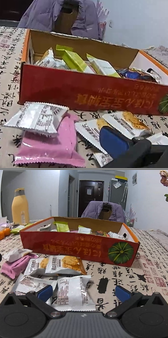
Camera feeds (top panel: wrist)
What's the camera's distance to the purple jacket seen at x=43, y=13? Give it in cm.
It's roughly 118.4 centimetres from the lens.
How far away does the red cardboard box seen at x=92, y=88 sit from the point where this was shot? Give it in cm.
The red cardboard box seen at x=92, y=88 sits about 27.7 centimetres away.
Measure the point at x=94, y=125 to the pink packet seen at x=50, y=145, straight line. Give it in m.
Straight line: 0.084 metres.
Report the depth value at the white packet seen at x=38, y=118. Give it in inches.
It's 7.8 inches away.
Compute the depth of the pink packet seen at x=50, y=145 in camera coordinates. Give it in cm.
The camera is 18.6 centimetres from the pink packet seen at x=50, y=145.
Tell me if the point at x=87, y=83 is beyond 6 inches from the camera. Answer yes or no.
yes
